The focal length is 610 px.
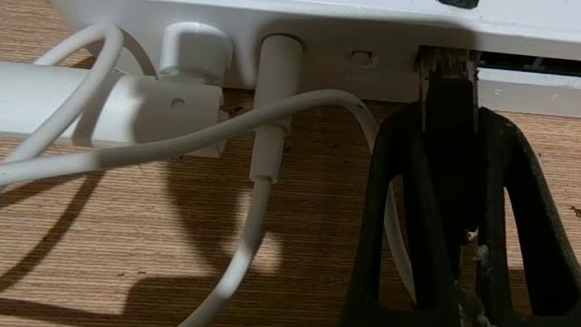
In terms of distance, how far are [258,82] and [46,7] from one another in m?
0.06

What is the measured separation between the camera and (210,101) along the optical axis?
0.11 metres

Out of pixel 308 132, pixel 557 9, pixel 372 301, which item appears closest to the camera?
pixel 372 301

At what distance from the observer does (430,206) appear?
9.7 centimetres

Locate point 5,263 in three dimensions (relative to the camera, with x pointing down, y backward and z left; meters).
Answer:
(0.020, -0.131, 0.055)

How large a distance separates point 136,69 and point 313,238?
51 millimetres

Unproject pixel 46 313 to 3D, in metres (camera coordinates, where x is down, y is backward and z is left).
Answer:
(0.029, -0.127, 0.046)

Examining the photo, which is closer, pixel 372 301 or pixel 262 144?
pixel 372 301

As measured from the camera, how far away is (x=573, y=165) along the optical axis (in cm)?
13.4

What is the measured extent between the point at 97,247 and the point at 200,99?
4.1 cm

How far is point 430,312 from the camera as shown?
0.08 metres

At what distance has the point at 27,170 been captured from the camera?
95mm

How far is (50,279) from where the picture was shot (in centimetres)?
13.0

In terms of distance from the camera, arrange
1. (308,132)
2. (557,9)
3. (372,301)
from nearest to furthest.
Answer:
(372,301) < (557,9) < (308,132)

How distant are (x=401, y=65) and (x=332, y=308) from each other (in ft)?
0.17

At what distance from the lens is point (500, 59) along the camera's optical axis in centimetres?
12.3

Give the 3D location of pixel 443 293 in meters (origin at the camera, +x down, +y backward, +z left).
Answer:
(0.019, -0.084, -0.022)

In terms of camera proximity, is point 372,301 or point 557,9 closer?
point 372,301

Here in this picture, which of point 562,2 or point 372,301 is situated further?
point 562,2

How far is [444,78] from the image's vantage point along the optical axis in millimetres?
110

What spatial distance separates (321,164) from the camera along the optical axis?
137mm
